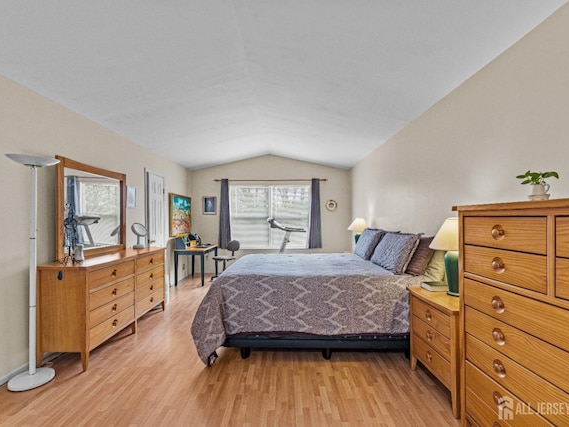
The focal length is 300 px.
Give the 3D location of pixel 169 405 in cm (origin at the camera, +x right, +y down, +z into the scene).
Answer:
(-74, 124, 196)

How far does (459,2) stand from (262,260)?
2.77 metres

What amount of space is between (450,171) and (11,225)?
11.7 ft

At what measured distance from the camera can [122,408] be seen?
1.93 m

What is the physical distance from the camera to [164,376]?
7.62 feet

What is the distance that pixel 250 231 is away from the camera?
21.4ft

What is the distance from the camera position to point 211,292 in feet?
8.39

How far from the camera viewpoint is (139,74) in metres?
2.54

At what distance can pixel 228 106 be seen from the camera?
3653 millimetres

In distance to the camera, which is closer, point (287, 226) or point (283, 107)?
point (283, 107)

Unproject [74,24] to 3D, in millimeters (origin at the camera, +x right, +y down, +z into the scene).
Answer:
(-1283, -1154, 1856)

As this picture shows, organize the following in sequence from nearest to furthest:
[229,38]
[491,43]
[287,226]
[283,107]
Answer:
[491,43], [229,38], [283,107], [287,226]

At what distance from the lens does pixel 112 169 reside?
3626 mm

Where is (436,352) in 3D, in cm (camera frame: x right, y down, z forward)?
(100, 92, 202)

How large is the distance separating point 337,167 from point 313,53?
13.6 ft

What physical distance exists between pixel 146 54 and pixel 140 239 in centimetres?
272

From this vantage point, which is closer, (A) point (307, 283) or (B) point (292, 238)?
(A) point (307, 283)

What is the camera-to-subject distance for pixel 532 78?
180 centimetres

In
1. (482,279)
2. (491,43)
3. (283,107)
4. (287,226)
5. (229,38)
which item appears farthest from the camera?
(287,226)

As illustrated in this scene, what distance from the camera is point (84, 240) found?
9.79ft

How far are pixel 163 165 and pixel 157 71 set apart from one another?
275 cm

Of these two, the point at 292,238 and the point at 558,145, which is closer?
the point at 558,145

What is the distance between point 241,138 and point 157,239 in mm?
2121
